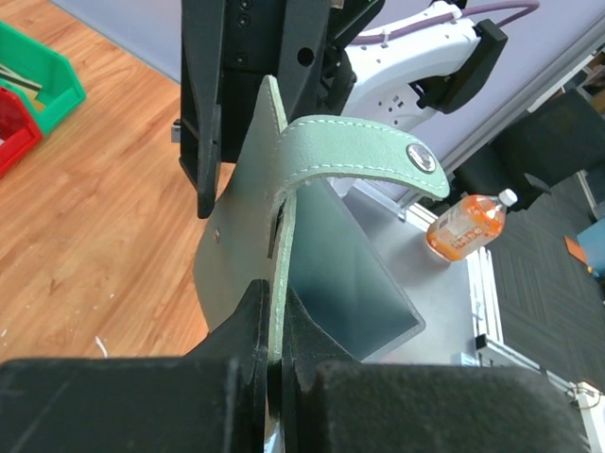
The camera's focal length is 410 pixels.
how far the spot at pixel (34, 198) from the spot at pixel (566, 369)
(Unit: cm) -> about 295 cm
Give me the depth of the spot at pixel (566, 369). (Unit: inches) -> about 100 in
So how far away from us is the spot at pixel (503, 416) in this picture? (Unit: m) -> about 0.03 m
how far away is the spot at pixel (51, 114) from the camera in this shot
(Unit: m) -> about 0.58 m
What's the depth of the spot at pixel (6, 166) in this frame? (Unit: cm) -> about 50 cm
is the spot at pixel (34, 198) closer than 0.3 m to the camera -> nope
